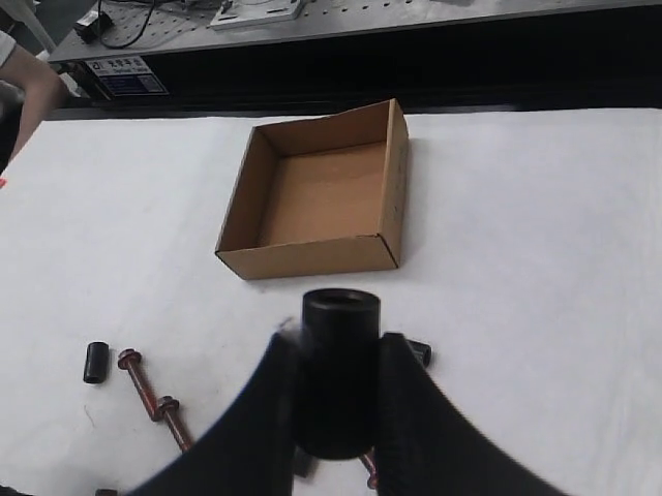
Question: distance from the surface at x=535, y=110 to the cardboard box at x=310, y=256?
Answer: 241 mm

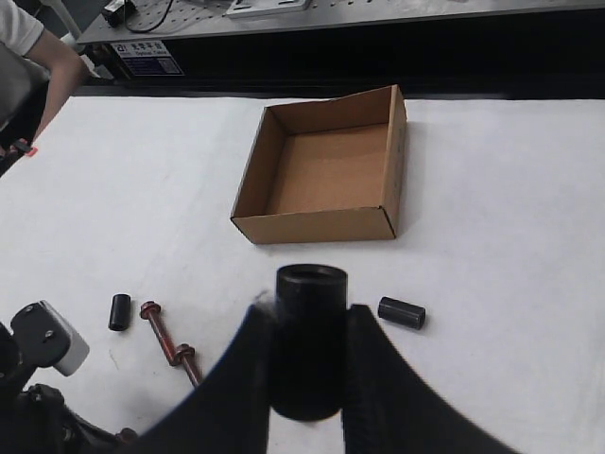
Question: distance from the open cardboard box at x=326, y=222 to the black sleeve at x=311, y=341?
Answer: 299 mm

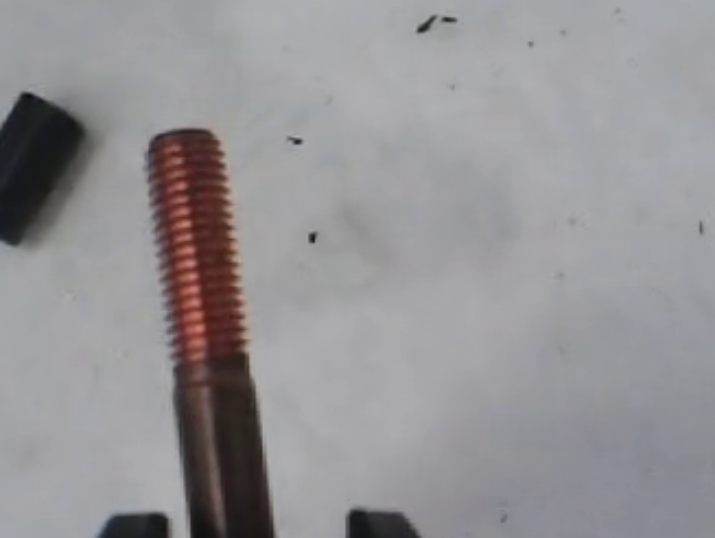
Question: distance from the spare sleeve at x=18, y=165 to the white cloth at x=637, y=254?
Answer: 147 mm

